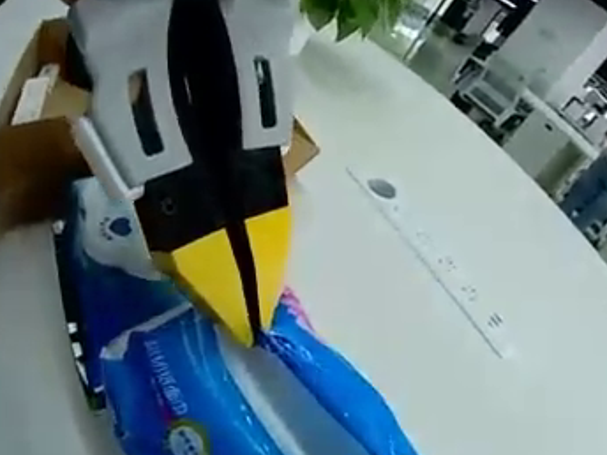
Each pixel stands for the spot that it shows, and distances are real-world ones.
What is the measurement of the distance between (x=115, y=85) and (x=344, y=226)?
0.310 m

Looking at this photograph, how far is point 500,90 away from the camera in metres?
2.785

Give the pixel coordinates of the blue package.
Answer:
[214, 411]

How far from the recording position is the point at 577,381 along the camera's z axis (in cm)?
33.3

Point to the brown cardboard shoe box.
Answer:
(27, 171)

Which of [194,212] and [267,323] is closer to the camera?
[194,212]

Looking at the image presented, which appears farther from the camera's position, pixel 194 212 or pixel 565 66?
pixel 565 66

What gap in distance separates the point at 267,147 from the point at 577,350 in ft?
1.600

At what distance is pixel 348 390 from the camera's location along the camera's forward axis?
0.413 feet

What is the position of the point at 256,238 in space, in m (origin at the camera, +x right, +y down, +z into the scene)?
(-0.016, 0.004, 0.126)

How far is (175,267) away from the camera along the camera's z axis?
111 mm

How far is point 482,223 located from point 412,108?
0.371m

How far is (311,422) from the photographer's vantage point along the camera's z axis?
118 millimetres

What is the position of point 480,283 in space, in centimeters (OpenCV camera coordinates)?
(20.7, 6.3, 39.9)

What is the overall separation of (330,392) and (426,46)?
19.139 feet

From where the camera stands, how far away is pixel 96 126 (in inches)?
3.57

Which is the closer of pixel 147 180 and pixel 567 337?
pixel 147 180

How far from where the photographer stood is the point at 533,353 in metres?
0.342

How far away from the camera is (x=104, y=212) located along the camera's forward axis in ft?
0.660
